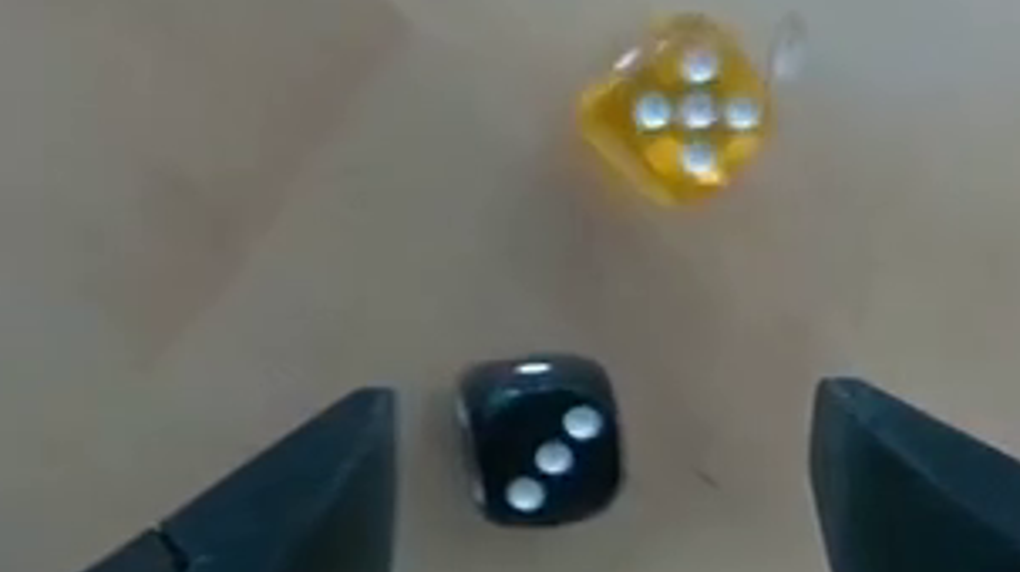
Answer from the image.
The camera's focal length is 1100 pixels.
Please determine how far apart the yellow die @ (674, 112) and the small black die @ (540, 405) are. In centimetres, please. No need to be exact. 3
